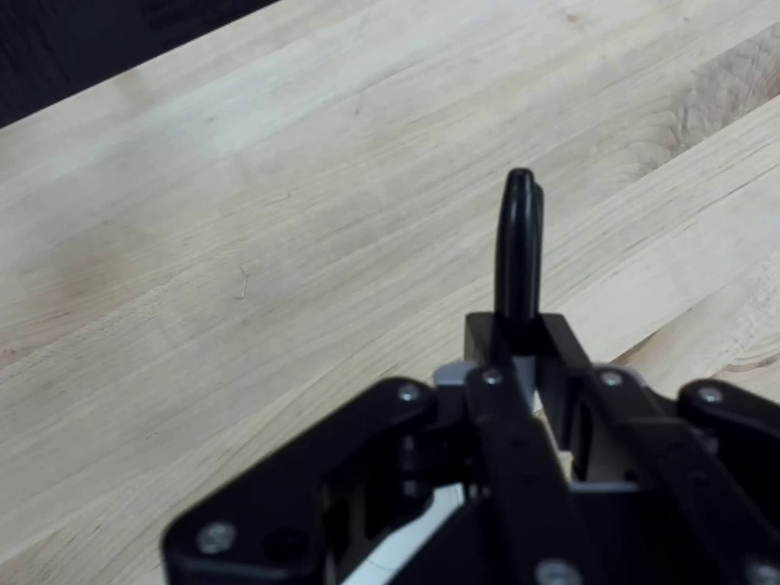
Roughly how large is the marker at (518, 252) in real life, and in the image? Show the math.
Real span ≈ 4.3 cm
Edge pixels: (514, 328), (523, 167)
Span in pixels = √((523 − 514)² + (328 − 167)²) = 161 px
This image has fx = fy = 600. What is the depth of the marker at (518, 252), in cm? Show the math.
Distance from the camera = focal length × real span / span in pixels = 600 × 4.3 / 161 = 16.0 cm
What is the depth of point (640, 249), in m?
0.366
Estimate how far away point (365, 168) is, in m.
0.340
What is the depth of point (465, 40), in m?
0.358
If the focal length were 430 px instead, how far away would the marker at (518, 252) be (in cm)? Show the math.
Distance from the camera = focal length × real span / span in pixels = 430 × 4.3 / 161 = 11.5 cm
